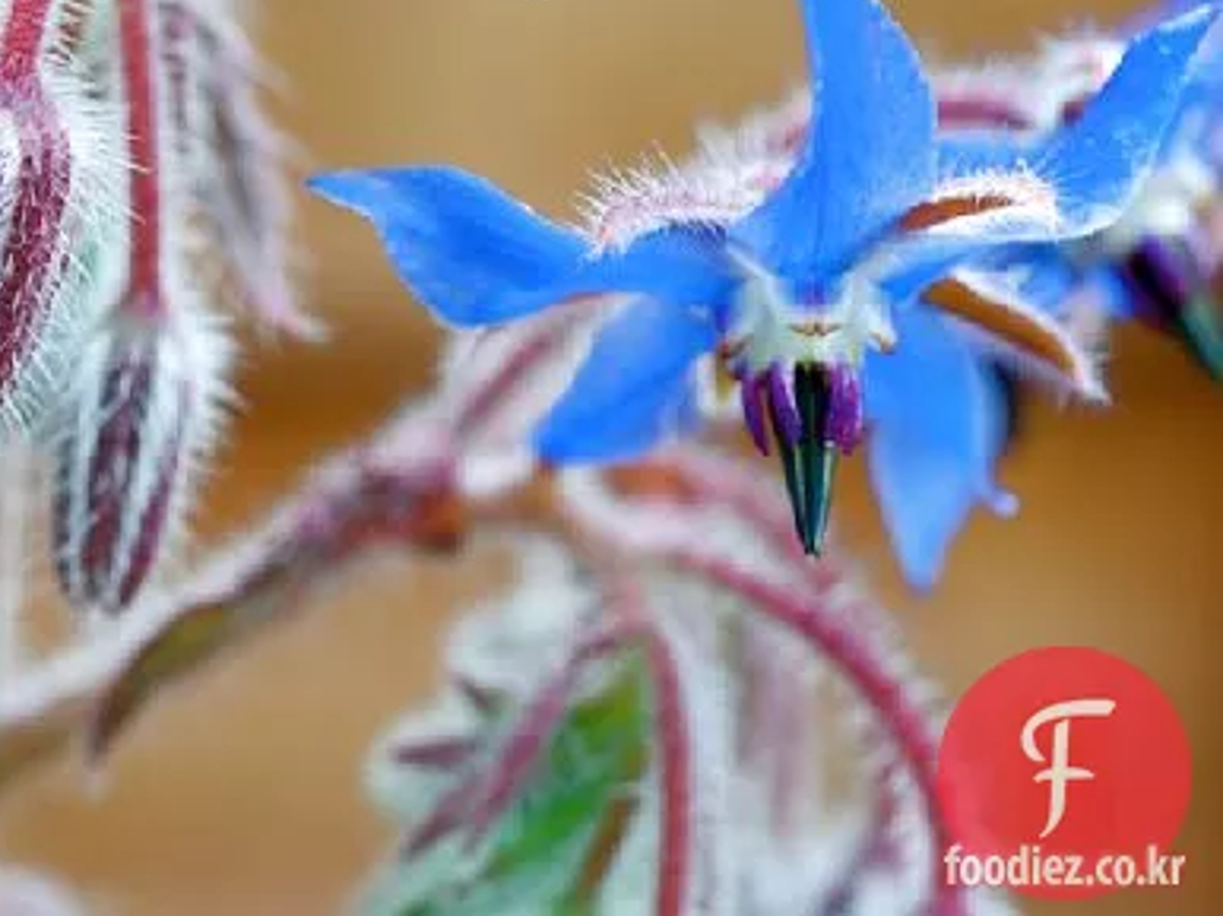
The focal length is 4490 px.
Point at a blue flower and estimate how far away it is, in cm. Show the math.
Position in the image: (809, 274)
Opposite edges: (441, 318), (1120, 210)
Apparent size = √((1120 - 441)² + (318 - 210)²) = 688 px
Physical size ≈ 2.1 cm
Depth = focal length × physical size / apparent size = 4490 × 2.1 / 688 = 13.7 cm
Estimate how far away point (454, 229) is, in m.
0.130
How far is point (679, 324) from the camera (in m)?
0.140
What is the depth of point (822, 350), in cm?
13.6
